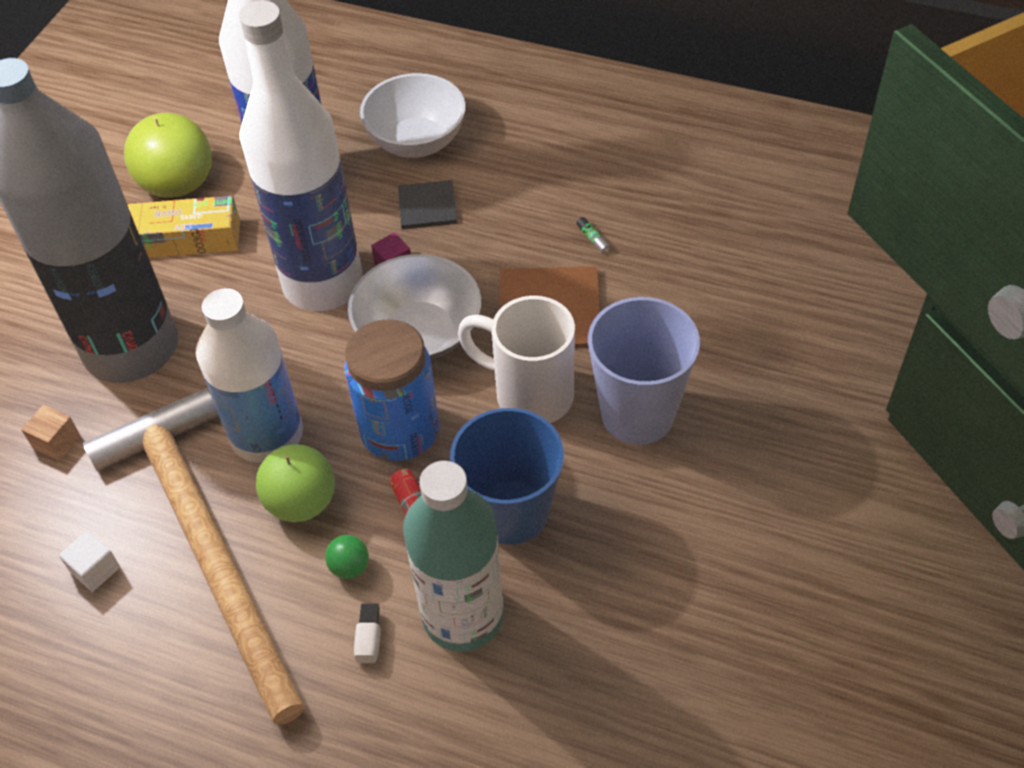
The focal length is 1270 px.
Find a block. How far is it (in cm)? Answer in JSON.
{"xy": [51, 432], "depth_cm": 105.3}
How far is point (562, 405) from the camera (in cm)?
106.7
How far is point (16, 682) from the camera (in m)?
0.95
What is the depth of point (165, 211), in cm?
119.4
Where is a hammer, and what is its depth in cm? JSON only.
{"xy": [204, 539], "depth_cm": 99.2}
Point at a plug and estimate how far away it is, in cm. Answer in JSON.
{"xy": [367, 634], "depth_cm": 94.9}
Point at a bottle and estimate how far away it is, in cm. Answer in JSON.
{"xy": [247, 378], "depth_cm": 97.1}
